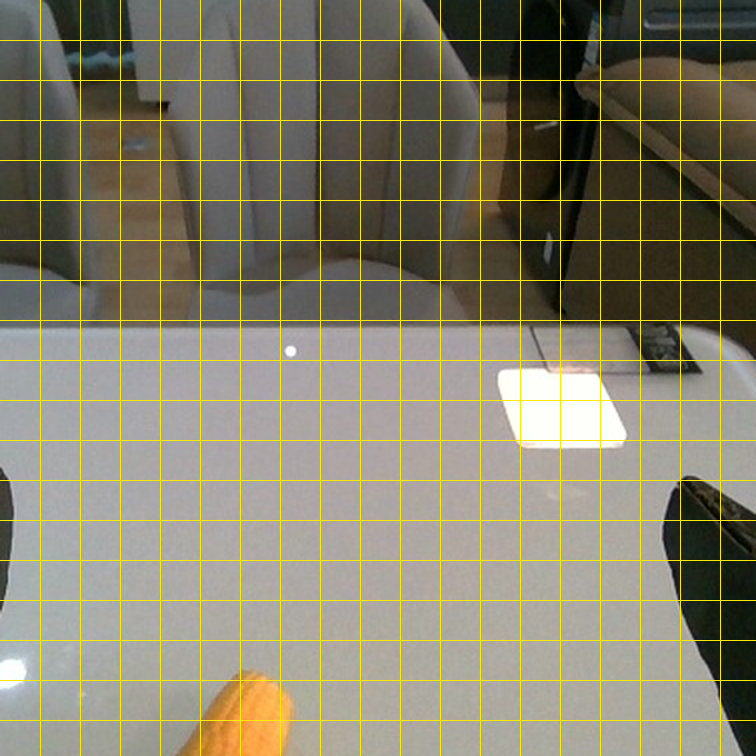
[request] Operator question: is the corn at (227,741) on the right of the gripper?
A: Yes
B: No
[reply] B
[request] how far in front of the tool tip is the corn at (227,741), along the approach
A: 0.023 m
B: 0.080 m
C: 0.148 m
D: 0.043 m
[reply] C
